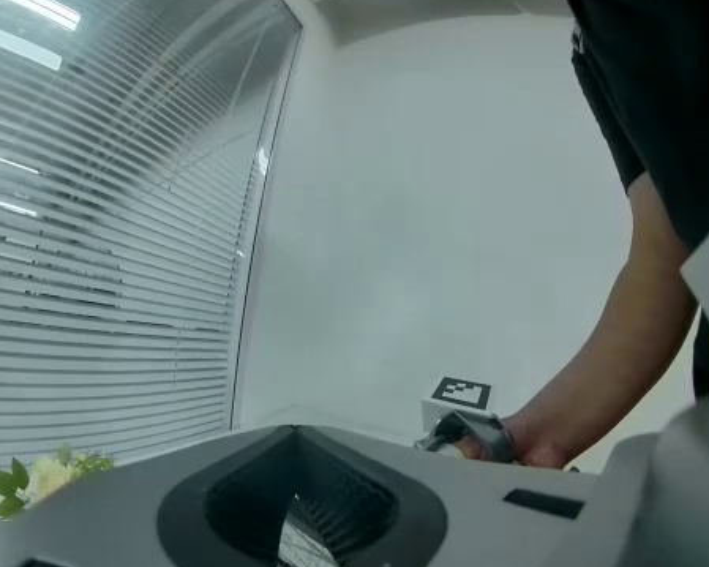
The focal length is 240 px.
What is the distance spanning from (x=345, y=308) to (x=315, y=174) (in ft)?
1.341

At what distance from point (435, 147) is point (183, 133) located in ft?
2.047

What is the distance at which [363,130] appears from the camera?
0.681 m

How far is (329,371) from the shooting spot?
1.872ft

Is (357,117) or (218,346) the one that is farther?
(357,117)

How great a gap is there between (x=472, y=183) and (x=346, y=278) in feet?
1.337

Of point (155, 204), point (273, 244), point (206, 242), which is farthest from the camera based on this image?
point (273, 244)

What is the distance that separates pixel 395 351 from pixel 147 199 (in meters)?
0.625

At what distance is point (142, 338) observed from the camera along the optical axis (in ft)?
1.060

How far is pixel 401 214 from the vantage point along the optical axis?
2.015 feet

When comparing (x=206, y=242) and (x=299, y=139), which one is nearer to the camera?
(x=206, y=242)

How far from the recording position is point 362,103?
701 mm

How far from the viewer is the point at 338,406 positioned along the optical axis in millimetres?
557

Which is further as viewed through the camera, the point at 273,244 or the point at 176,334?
the point at 273,244

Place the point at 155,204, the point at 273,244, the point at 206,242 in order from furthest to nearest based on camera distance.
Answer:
1. the point at 273,244
2. the point at 206,242
3. the point at 155,204

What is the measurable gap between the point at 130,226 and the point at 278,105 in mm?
647

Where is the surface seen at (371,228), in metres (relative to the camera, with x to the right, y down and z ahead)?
(0.046, -0.143, 0.623)

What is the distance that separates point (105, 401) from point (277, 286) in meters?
0.481

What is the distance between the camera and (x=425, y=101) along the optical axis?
2.139 feet

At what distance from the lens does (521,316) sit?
1.717ft

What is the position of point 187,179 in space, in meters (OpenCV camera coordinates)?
(-0.349, -0.239, 0.419)

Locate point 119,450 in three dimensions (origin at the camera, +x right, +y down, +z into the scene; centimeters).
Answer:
(-40.8, 29.9, 23.1)

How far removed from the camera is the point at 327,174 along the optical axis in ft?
2.203
